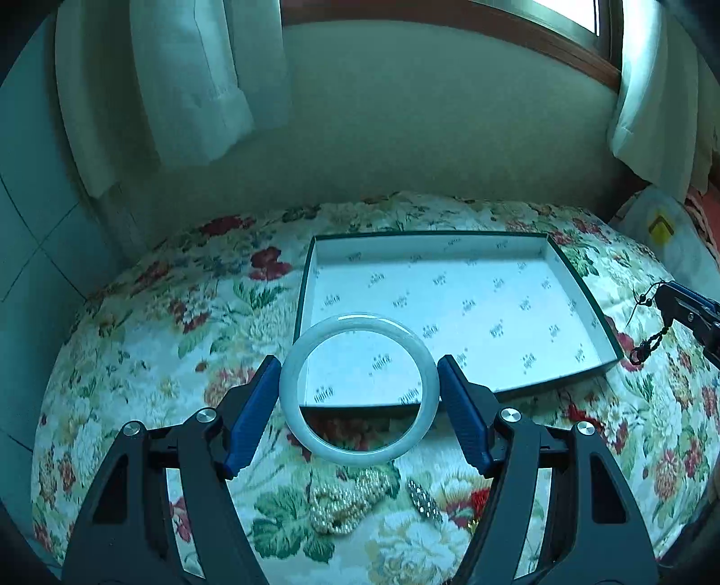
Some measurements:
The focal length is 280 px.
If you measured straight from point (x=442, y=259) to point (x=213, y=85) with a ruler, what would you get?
36.5 centimetres
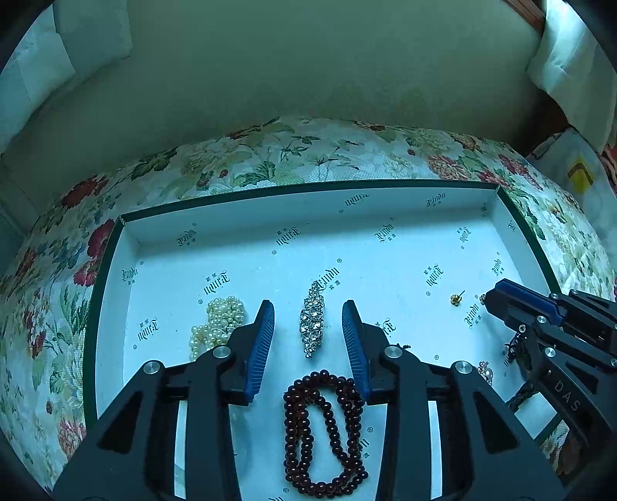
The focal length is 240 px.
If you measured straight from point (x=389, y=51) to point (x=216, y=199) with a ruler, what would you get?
36.0 centimetres
